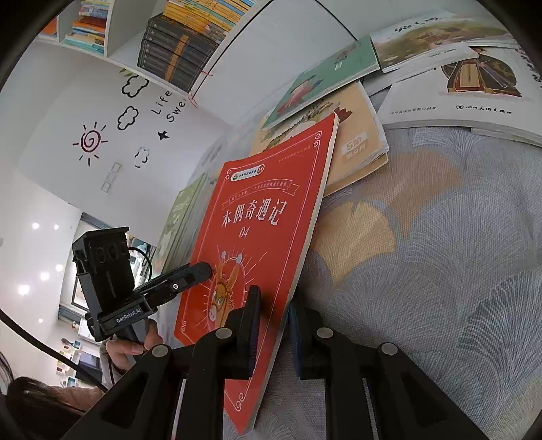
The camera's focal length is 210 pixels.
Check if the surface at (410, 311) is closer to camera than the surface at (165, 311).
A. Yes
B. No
A. Yes
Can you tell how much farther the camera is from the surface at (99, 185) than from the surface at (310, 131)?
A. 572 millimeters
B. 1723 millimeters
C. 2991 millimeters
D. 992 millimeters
D. 992 millimeters
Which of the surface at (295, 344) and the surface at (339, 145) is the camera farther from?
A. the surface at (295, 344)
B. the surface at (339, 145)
B. the surface at (339, 145)
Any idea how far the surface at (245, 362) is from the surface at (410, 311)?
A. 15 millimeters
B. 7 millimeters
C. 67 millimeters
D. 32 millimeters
C. 67 millimeters
